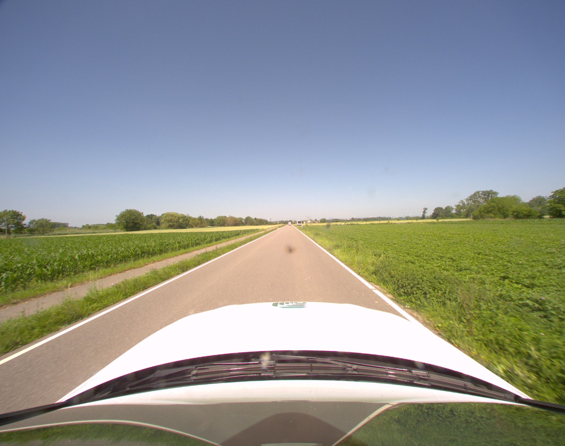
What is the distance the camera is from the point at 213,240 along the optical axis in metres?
25.0

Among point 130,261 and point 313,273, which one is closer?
point 313,273

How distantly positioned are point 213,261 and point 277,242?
790 centimetres

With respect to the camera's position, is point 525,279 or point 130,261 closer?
point 525,279

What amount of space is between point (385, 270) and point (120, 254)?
13.0 m

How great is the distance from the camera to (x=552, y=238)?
16.5 m

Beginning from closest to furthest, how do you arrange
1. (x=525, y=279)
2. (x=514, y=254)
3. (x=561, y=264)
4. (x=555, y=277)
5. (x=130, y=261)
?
(x=525, y=279)
(x=555, y=277)
(x=561, y=264)
(x=514, y=254)
(x=130, y=261)

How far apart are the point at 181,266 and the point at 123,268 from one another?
16.1 feet

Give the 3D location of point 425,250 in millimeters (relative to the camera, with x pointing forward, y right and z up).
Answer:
(11201, 7375, -1501)

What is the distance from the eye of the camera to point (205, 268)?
8.11m

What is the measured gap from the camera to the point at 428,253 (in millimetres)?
9271

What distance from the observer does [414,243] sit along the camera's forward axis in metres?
14.3

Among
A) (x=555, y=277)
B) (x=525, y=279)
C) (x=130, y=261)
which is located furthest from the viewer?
(x=130, y=261)

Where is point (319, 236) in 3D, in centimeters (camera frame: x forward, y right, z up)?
(1962, 302, -137)

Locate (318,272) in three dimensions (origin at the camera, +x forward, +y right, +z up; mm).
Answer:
(6457, 971, -1530)

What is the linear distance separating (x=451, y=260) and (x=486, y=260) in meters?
1.12

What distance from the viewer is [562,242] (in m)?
13.4

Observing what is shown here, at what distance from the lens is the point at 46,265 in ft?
28.0

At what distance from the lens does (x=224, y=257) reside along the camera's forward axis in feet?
34.2

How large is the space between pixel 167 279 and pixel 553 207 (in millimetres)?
112181

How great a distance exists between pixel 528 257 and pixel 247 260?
11552 millimetres

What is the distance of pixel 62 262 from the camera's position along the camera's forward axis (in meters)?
8.37

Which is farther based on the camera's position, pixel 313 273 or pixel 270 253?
pixel 270 253
